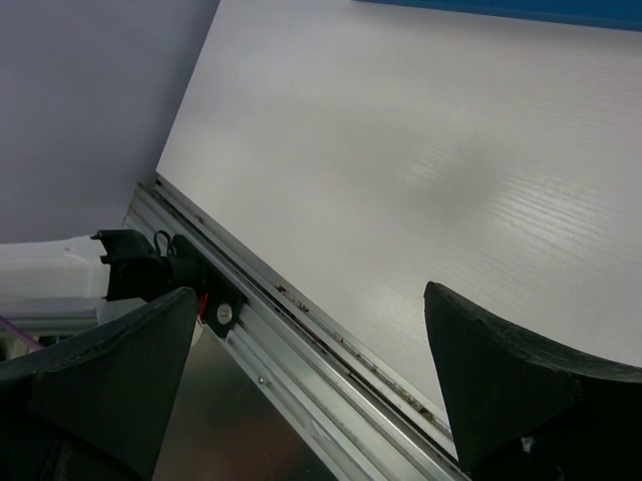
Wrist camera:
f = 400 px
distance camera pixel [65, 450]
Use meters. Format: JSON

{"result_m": 0.074}

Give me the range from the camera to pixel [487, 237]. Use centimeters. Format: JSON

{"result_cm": 33.6}

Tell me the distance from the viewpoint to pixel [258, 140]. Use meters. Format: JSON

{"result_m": 0.539}

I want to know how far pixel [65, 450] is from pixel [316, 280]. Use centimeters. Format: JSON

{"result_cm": 37.4}

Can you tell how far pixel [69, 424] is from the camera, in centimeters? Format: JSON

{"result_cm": 7.5}

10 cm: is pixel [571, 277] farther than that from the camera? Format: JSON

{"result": true}

